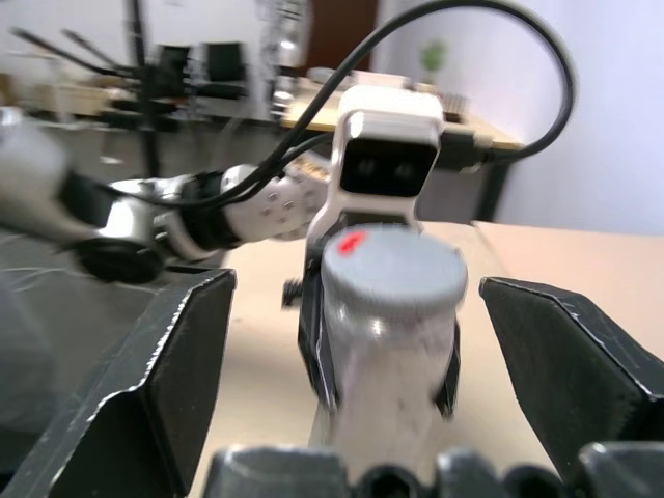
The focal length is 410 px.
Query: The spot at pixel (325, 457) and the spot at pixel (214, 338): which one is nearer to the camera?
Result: the spot at pixel (325, 457)
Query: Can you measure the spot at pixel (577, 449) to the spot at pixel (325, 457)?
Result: 1.8 in
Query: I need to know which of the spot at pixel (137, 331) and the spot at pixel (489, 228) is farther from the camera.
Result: the spot at pixel (489, 228)
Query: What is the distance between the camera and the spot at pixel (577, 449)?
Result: 2.7 in
